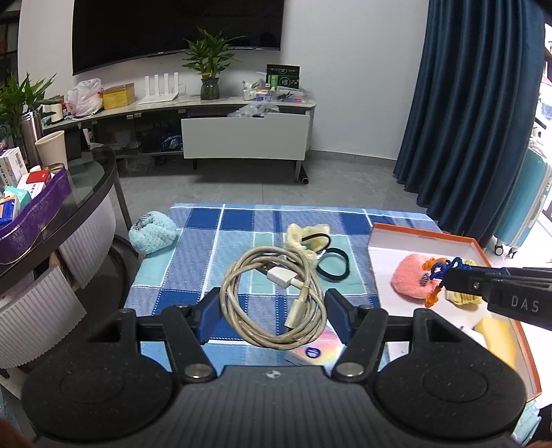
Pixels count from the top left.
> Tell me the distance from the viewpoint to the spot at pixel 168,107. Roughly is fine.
111 centimeters
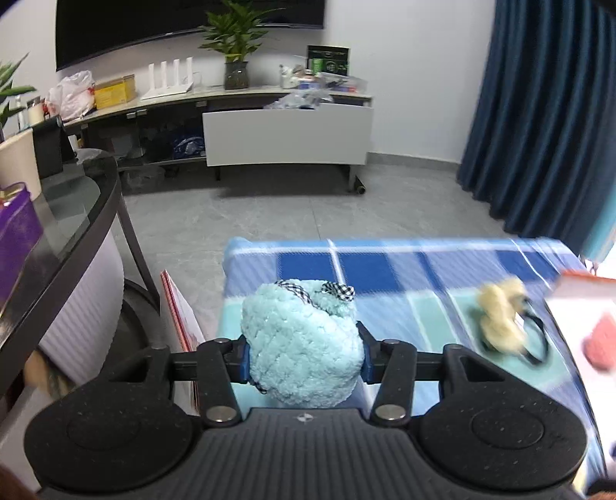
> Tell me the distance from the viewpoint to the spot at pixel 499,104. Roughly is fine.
106 centimeters
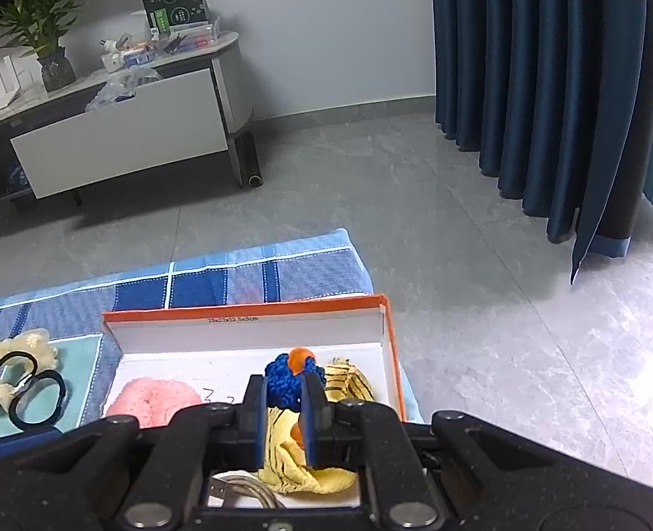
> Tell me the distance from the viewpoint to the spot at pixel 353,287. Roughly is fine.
40 centimeters
